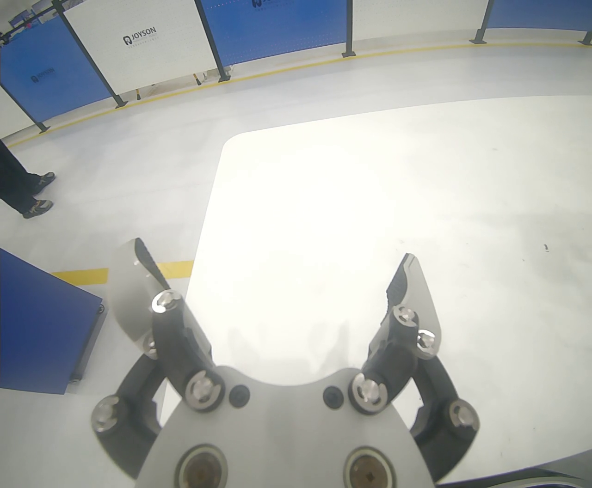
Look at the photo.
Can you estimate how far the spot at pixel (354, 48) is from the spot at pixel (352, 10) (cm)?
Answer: 36.4 cm
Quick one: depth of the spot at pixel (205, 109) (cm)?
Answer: 219.9 cm
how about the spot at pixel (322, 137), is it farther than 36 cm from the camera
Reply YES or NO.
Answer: YES
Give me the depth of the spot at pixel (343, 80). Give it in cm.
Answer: 205.7 cm
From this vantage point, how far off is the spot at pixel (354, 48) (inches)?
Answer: 92.8 in
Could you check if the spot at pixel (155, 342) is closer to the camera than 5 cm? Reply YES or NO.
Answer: NO
